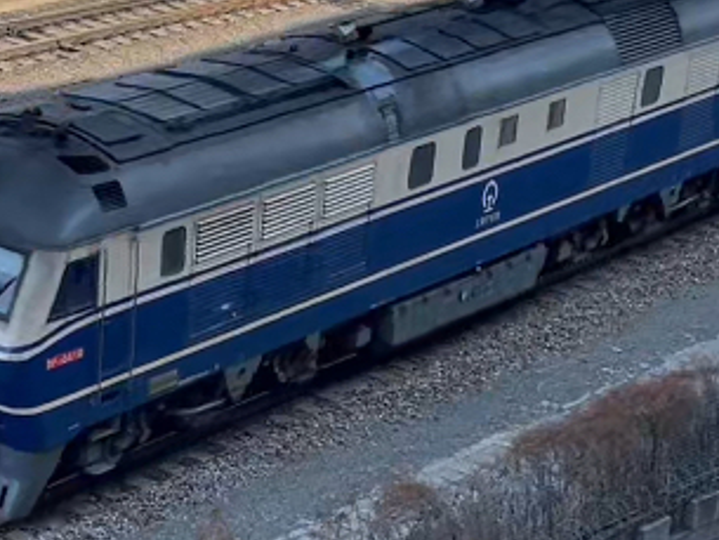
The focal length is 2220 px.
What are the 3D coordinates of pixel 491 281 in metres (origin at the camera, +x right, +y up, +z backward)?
(1.53, -0.14, -25.76)

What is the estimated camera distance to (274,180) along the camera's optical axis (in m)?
21.8

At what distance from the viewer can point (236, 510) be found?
21.2 meters

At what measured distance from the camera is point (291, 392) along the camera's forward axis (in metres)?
23.7

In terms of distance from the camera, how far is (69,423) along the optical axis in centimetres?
2016

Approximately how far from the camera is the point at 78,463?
21.0 m

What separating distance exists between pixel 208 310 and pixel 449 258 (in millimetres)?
4116

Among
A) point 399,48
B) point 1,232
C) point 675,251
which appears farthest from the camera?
point 675,251

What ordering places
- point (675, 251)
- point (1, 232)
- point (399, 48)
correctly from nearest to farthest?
1. point (1, 232)
2. point (399, 48)
3. point (675, 251)

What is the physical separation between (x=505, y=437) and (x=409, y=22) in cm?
511

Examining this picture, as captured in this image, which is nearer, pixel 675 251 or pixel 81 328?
pixel 81 328

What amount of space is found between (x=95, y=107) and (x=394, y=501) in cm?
537

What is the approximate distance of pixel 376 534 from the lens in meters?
18.7

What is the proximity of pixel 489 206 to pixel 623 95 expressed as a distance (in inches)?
114

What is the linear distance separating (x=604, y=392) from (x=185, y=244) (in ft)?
18.3

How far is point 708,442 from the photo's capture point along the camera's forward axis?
2034 cm

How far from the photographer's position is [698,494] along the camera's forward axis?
64.5ft

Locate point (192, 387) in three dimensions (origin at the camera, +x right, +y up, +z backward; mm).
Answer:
(-1671, -1176, -22082)

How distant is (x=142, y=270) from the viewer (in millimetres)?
20448

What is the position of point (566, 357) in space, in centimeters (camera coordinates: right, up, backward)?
(238, -100, -2552)

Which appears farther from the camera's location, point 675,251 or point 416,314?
point 675,251

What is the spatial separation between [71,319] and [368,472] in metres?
3.91

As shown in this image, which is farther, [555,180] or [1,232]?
[555,180]
